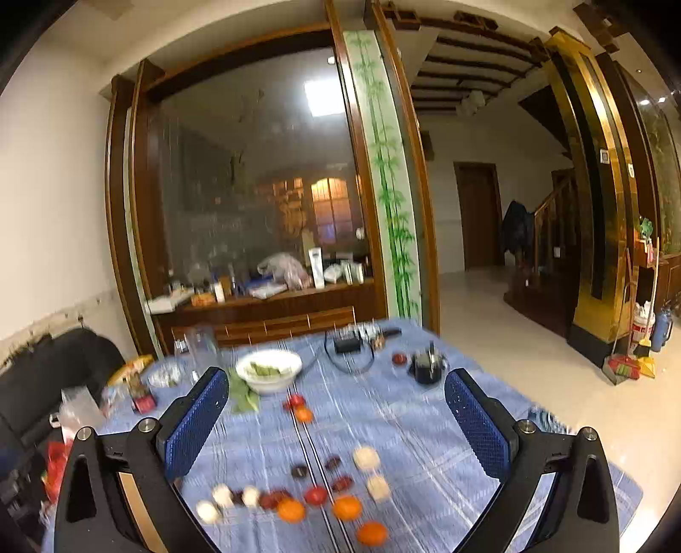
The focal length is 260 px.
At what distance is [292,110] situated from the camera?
3.461 feet

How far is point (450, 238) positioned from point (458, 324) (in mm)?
2290

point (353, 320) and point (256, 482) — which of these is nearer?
point (256, 482)

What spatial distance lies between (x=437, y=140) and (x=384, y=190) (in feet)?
11.973

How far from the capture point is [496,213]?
13.305 ft

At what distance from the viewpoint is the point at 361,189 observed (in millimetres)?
1042

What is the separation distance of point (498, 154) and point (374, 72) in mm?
4099

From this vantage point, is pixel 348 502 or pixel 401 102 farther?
pixel 401 102

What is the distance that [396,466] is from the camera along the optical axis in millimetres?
313

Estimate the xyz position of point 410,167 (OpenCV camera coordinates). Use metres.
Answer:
(0.342, -0.587, 1.080)

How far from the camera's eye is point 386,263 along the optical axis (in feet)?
4.082

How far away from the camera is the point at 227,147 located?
1.108 metres

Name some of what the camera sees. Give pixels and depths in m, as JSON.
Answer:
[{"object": "red fruit", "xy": [316, 494], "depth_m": 0.262}, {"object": "black cup", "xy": [428, 368], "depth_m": 0.478}, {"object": "orange fruit", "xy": [300, 409], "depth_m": 0.468}]

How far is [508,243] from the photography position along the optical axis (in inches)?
101.98

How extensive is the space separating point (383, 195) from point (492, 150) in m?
4.183

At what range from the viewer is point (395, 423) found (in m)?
0.404

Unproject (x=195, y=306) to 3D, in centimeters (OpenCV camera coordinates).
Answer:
(-67.7, 6.3, 112.3)

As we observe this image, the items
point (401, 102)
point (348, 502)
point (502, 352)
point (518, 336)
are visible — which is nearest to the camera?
point (348, 502)
